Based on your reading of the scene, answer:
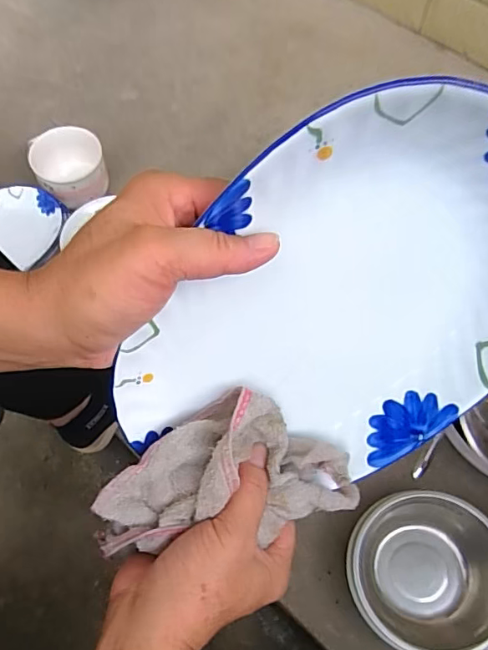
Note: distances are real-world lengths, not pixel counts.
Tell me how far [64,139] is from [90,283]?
2.739 ft

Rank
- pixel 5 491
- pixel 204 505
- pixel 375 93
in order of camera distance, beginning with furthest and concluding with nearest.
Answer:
pixel 5 491 > pixel 204 505 > pixel 375 93

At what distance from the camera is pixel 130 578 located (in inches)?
11.14

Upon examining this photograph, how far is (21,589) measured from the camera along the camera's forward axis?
2.345ft

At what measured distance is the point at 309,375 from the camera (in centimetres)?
31.9

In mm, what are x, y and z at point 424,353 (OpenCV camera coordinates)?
(105, 18, 305)

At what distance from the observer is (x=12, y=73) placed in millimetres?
1167

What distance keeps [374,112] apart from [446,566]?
637 millimetres

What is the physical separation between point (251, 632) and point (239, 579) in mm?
516

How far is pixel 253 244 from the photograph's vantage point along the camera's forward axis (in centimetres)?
25.4

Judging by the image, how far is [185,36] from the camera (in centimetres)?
133.9

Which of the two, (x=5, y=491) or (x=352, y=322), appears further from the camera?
(x=5, y=491)

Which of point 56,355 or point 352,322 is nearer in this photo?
point 56,355

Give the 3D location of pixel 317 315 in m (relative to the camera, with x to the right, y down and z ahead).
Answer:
(0.043, -0.004, 0.306)

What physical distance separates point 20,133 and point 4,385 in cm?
82.8

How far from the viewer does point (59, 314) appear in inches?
9.30

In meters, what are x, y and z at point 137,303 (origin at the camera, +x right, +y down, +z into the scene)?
(-0.048, -0.009, 0.232)

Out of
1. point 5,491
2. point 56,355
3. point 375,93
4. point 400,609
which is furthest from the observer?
point 5,491

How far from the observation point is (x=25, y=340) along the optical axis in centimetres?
24.7

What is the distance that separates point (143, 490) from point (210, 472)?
5.4cm

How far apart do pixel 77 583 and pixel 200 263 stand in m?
0.679

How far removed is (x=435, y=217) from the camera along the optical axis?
0.898 feet

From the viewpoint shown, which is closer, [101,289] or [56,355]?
[101,289]
